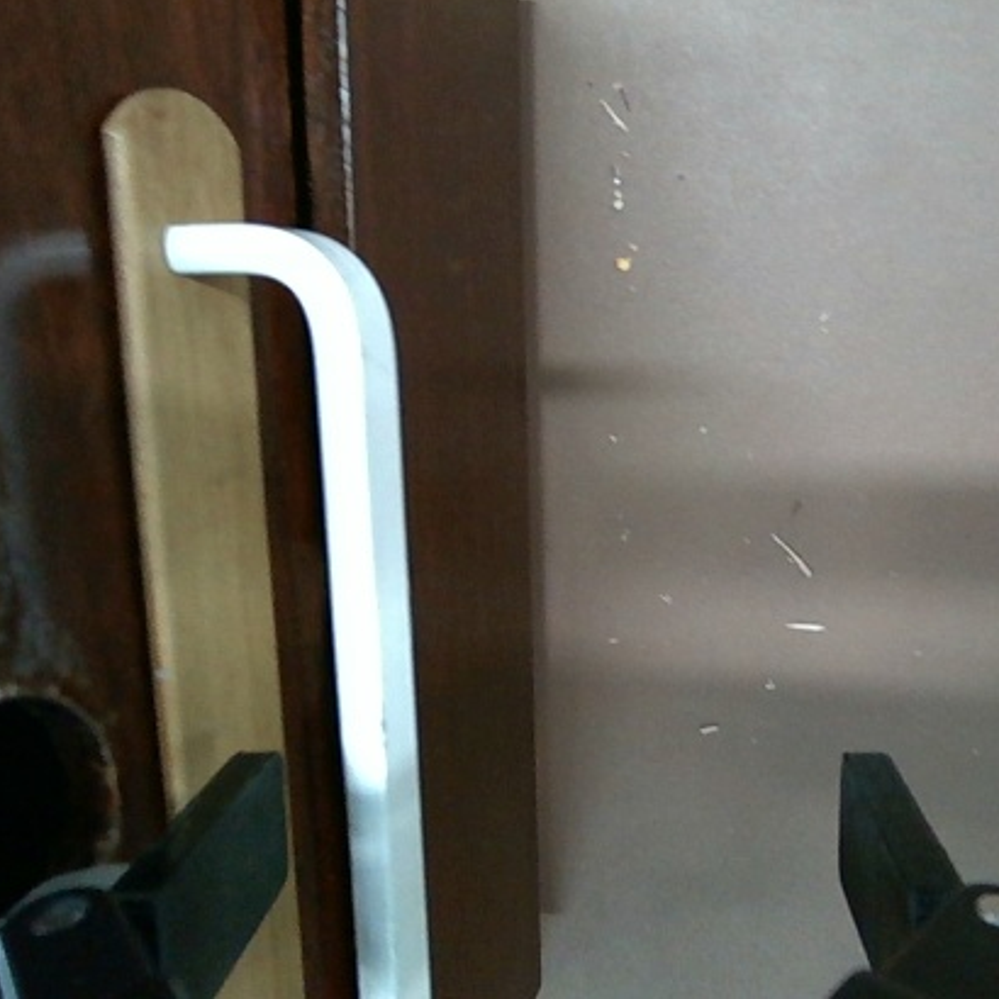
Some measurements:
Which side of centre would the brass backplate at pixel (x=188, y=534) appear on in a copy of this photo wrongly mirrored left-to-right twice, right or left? left
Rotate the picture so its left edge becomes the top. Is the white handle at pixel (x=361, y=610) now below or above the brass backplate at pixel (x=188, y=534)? below
